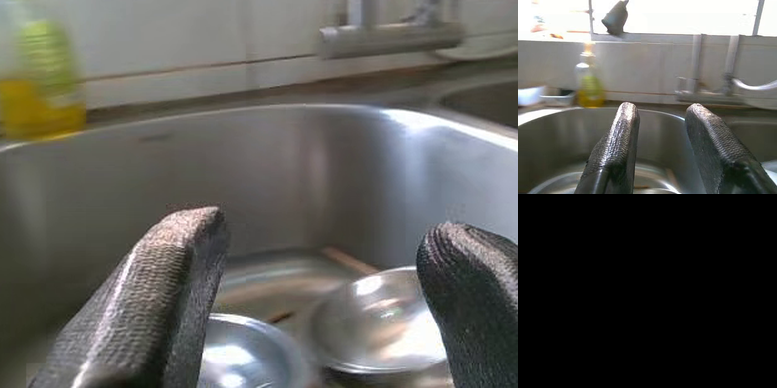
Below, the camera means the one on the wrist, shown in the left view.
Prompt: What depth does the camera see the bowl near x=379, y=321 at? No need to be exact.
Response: approx. 0.41 meters

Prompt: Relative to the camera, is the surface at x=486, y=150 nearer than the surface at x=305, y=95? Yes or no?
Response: yes

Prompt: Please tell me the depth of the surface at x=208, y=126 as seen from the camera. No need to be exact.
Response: approx. 0.50 meters

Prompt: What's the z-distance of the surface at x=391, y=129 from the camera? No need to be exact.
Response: approx. 0.48 meters

